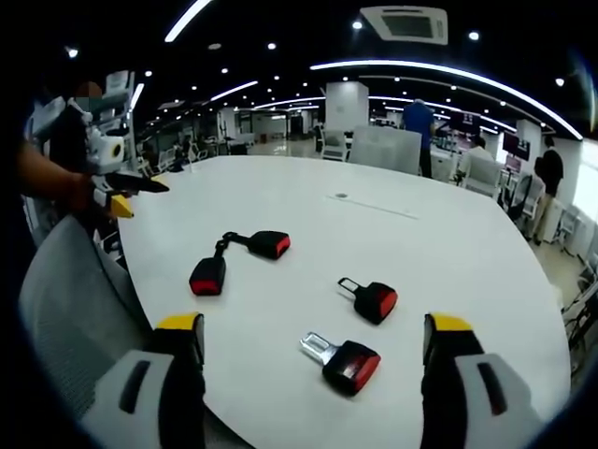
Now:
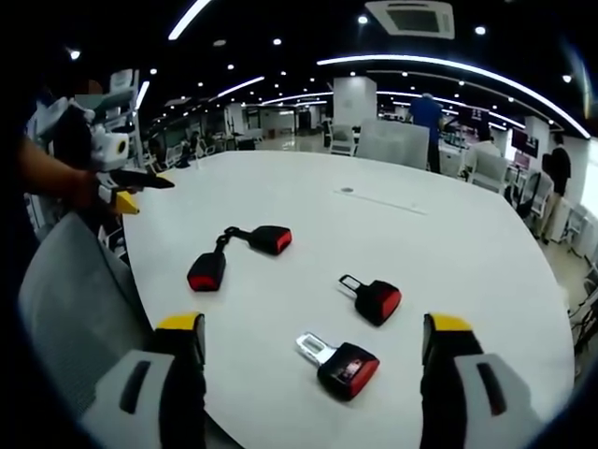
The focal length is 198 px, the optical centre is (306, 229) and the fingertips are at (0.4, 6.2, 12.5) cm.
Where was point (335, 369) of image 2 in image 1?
[340, 366]
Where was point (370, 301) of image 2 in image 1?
[369, 302]
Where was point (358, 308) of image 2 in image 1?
[357, 308]
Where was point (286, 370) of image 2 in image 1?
[289, 370]
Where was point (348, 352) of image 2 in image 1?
[350, 349]
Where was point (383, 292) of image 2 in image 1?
[380, 293]
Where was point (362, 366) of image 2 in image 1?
[365, 361]
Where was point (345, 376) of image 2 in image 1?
[349, 372]
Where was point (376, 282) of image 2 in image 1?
[373, 283]
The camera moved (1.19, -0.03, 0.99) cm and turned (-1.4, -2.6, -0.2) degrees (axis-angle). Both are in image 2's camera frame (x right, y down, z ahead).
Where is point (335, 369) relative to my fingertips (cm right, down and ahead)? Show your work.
In image 1: (340, 366)
Lens distortion: too large to triangulate
Estimated depth ~ 14.4 cm
Right of the camera ~ 2.6 cm
Down from the camera ~ 12.6 cm
Offset = (right, down, depth) - fingertips = (2.6, 12.6, 14.4) - (0.4, 6.2, 12.5) = (2.2, 6.4, 1.9) cm
Between the fingers? no
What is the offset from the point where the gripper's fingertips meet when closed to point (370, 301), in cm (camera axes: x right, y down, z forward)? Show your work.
In image 1: (369, 302)
Lens distortion: small
With the camera's turn undone = (369, 302) rotated by (1.4, 2.6, 0.2) degrees = (378, 298)
Disparity in x = 378 - 370 = 8 px, too small to triangulate
Estimated depth ~ 21.2 cm
Right of the camera ~ 7.5 cm
Down from the camera ~ 8.4 cm
Offset = (right, down, depth) - fingertips = (7.5, 8.4, 21.2) - (0.4, 6.2, 12.5) = (7.1, 2.2, 8.7) cm
Between the fingers? no
